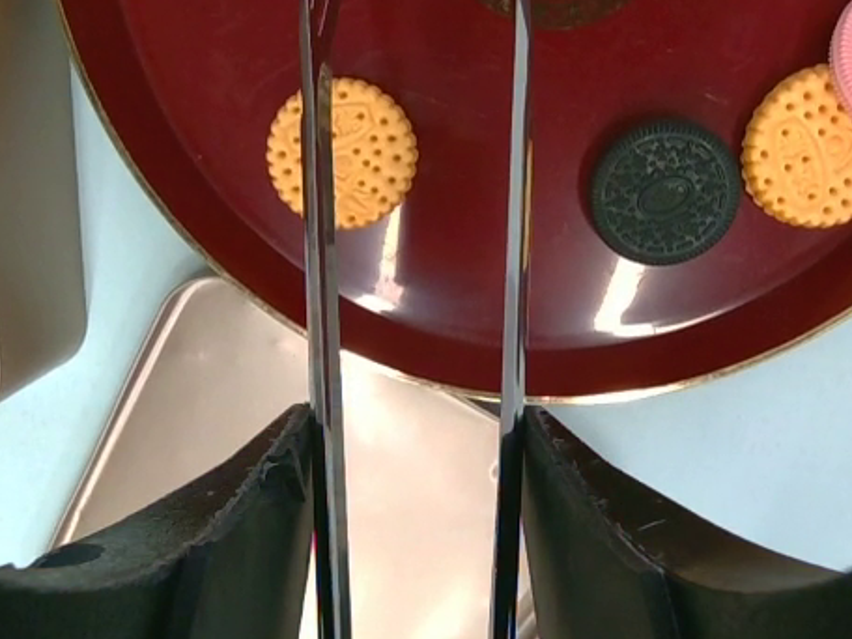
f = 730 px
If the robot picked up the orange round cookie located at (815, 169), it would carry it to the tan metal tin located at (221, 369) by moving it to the left in the frame.
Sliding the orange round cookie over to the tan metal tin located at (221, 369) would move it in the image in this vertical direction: down.
